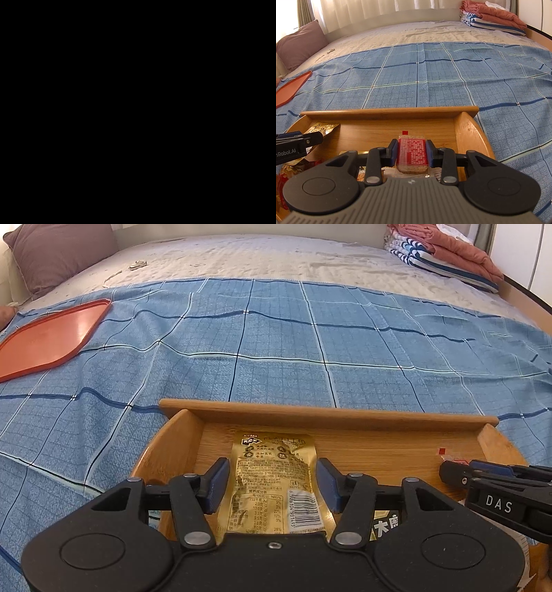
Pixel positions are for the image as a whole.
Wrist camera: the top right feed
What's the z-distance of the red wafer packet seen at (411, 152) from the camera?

5 in

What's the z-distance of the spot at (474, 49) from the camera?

17 in

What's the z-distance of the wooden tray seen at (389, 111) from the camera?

8 in

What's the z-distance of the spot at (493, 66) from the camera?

12 in

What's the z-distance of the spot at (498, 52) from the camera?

15 in

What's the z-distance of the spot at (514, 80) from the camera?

10 in

